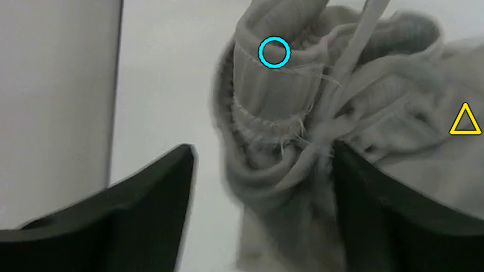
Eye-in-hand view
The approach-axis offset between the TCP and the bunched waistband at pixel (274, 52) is 20 mm.
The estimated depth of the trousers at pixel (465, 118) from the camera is 279 mm.
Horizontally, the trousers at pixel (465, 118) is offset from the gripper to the right.
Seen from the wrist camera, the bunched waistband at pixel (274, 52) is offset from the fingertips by 5 mm to the right.
